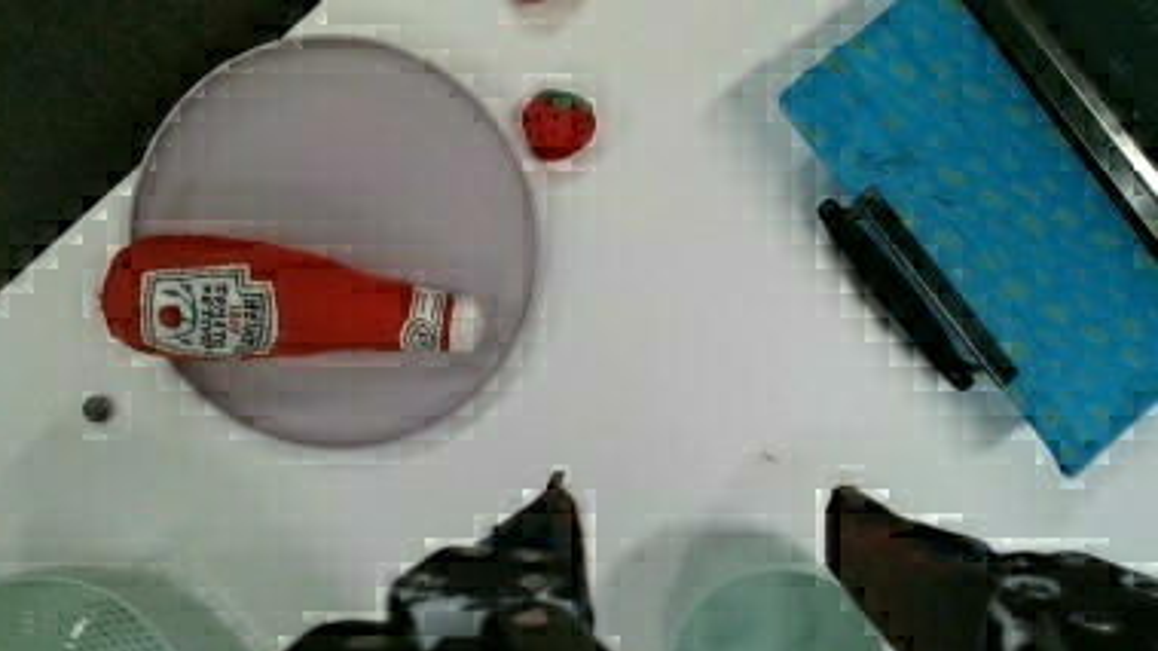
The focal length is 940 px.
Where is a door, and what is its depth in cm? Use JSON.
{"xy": [1003, 230], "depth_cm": 55.0}
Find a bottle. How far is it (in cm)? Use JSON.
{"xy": [276, 316], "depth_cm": 53.4}
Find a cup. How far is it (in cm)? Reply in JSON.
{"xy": [777, 649], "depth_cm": 56.8}
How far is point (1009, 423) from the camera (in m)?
0.586
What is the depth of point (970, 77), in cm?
55.4
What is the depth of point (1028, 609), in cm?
12.0
